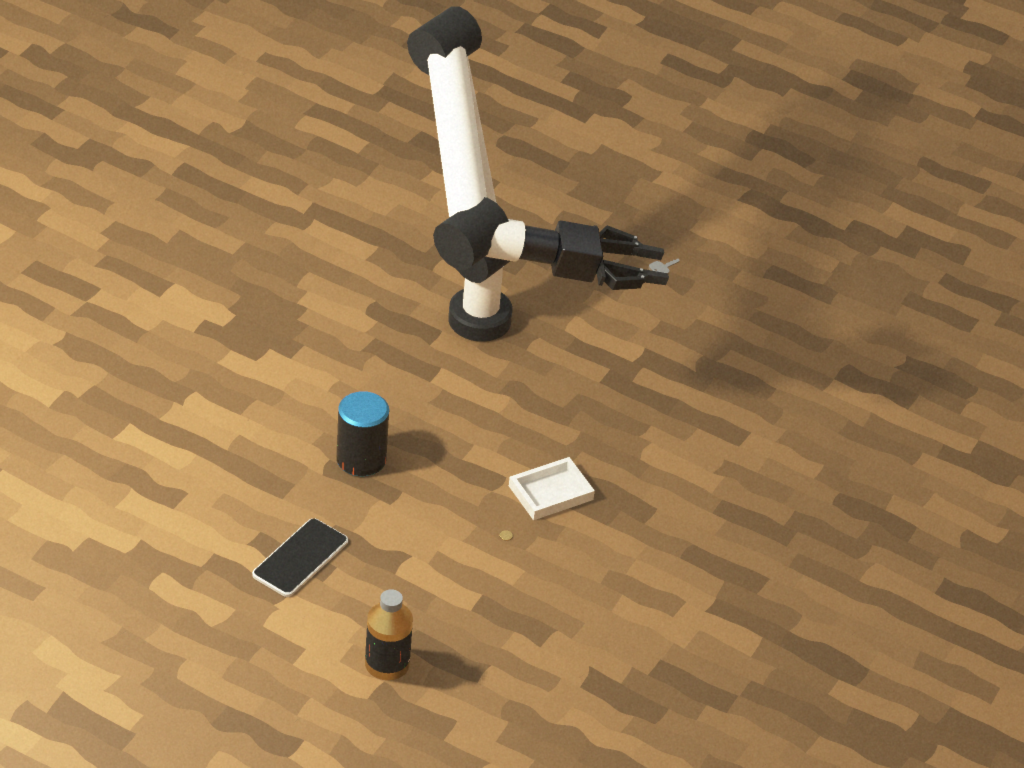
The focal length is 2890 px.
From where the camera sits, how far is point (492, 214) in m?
4.067

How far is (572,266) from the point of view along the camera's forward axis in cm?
409.9

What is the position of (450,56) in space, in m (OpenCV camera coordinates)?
(-0.089, -0.474, 4.175)

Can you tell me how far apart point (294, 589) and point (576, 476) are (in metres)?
0.471

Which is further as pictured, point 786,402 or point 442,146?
point 786,402

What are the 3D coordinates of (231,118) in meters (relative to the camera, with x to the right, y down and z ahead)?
(-0.469, -0.444, 4.829)

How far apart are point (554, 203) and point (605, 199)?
86mm

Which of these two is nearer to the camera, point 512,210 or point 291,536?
point 291,536

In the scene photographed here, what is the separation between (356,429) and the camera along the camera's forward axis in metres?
4.174

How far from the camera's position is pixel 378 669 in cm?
395.2

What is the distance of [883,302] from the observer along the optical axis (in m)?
4.611

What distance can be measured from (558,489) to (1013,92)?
1.310m

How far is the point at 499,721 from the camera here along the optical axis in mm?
3926

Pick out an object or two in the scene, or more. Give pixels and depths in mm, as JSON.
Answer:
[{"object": "tray", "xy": [551, 488], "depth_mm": 4251}, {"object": "bottle", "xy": [388, 637], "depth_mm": 3903}]

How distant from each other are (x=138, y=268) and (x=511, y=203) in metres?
0.625

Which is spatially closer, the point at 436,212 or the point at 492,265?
the point at 492,265

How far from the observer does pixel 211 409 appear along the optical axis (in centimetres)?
432.3

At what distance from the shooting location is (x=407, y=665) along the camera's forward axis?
3.969 metres
